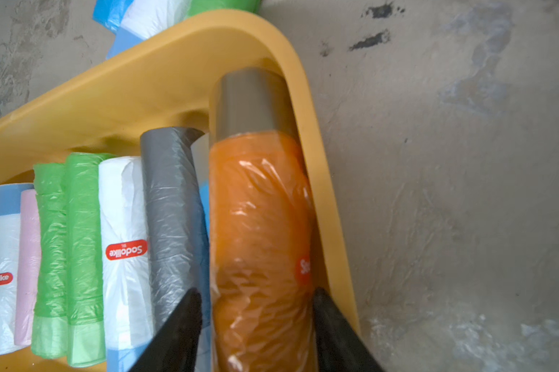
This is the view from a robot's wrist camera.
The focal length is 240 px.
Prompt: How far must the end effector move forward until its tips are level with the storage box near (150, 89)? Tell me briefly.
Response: About 9.4 cm, forward only.

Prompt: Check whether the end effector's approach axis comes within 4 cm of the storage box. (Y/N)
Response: N

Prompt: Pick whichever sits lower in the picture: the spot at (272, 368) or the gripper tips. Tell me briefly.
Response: In the picture, the spot at (272, 368) appears lower than the gripper tips.

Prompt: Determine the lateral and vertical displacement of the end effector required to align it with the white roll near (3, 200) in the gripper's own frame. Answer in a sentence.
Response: The alignment correction needed for the white roll near (3, 200) in the end effector's frame is 24.8 cm to the left and 4.3 cm down.

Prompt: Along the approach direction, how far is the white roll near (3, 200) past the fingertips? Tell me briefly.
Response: About 13.4 cm along the axis.

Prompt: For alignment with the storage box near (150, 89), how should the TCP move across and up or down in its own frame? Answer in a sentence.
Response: It's 6.7 cm to the left and 6.2 cm up.

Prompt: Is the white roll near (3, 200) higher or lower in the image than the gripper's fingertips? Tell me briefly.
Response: In the image, the white roll near (3, 200) appears higher than the gripper's fingertips.

